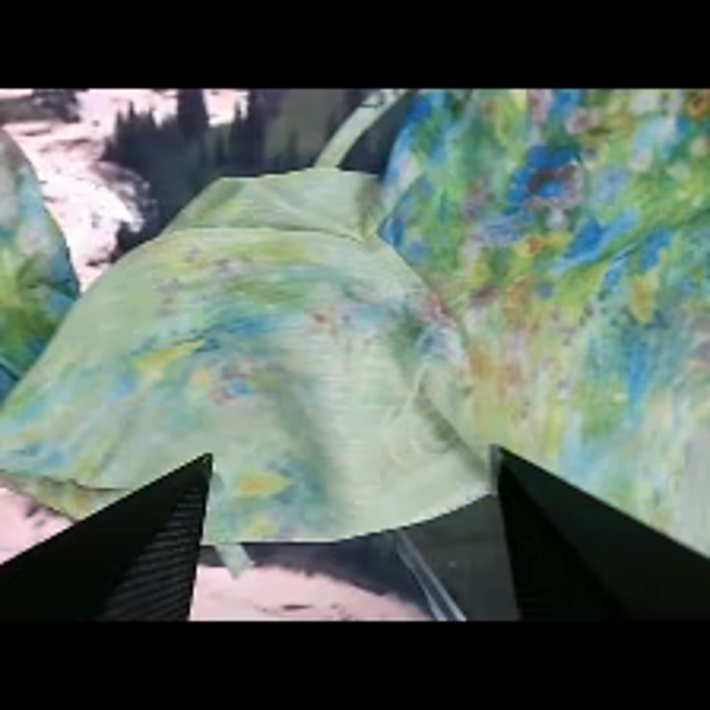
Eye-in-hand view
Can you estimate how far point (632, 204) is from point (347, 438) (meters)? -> 0.151 m
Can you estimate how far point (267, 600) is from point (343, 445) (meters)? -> 0.073 m
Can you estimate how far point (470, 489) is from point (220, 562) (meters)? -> 0.107 m
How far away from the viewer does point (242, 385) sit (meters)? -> 0.281 m
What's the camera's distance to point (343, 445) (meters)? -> 0.299 m
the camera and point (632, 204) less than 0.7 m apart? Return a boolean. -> true
